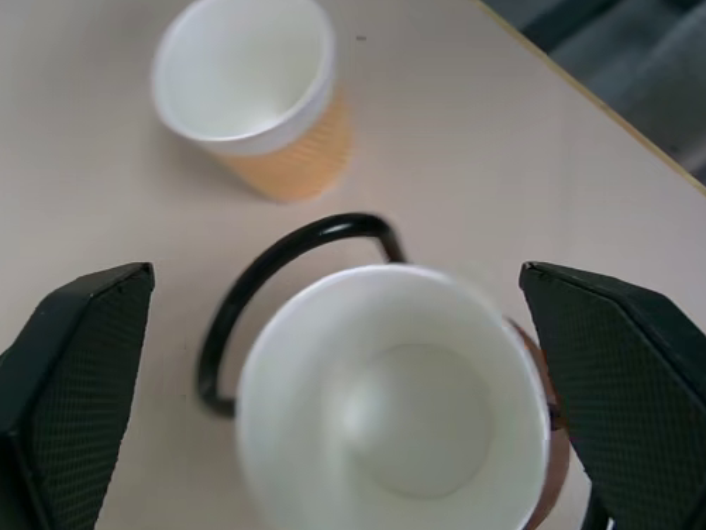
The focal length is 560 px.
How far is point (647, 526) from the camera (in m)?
0.069
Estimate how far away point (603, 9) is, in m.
0.862
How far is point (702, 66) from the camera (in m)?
0.344
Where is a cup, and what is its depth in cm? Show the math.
Location: (243, 75)
Edge pixels: (156, 110), (334, 80)
Apparent size = sqrt((334 - 156)^2 + (110 - 80)^2) = 181 px
True size ≈ 7.2 cm
Distance from the camera = focal length * true size / apparent size = 560 * 7.2 / 181 = 22.3 cm
